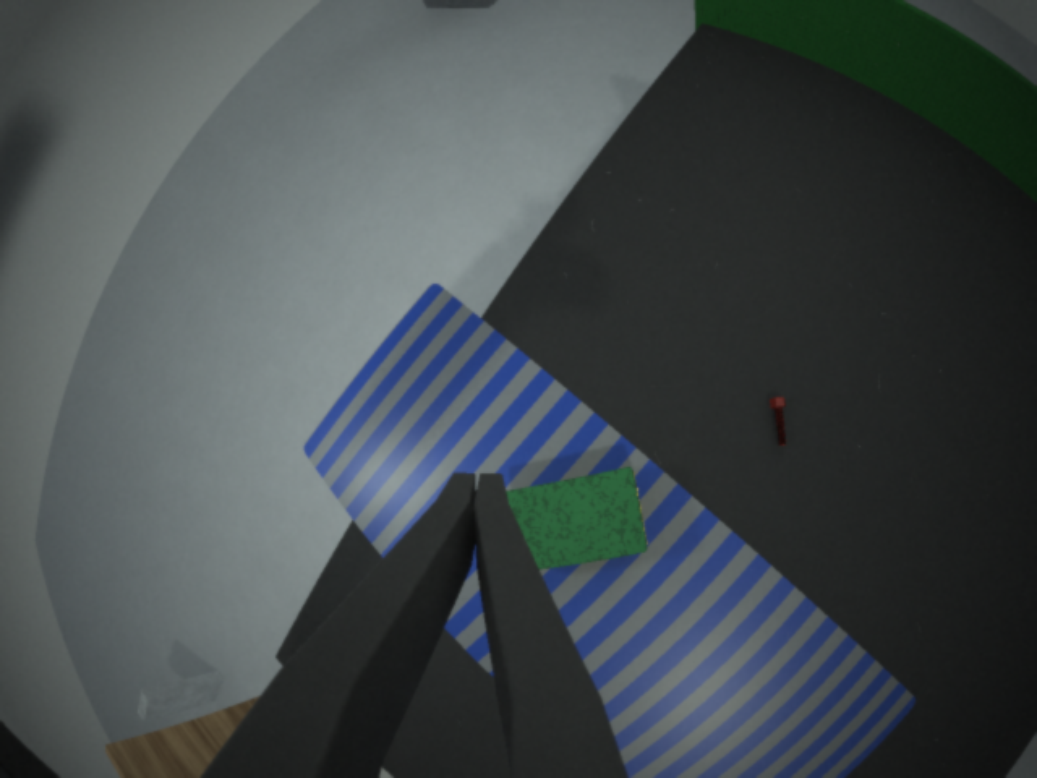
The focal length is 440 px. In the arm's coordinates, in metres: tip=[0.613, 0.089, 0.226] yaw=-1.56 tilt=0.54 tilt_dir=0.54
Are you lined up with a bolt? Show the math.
Bolt: pixel (780, 418)
Where the gripper would land: (588, 494)
Offset right in the picture ≈ 0.164 m
Offset up in the picture ≈ 0.055 m
Picture right, in the arm's axes = (cos(yaw), sin(yaw)) = (cos(-1.56), sin(-1.56)) = (0.011, -1.000)
Picture up, in the arm's axes = (-sin(yaw), cos(yaw)) = (1.000, 0.011)
Move = offset right × picture right + offset up × picture up = 0.164 × (0.011, -1.000) + 0.055 × (1.000, 0.011) = (0.057, -0.163) m
Goal = tip + move = (0.613, 0.089) + (0.057, -0.163) = (0.670, -0.074) m
Distance to move = √(0.057² + (-0.163)²) = 0.173 m
Lined up (within 0.02 m)? 0.173 ≥ 0.02, so no
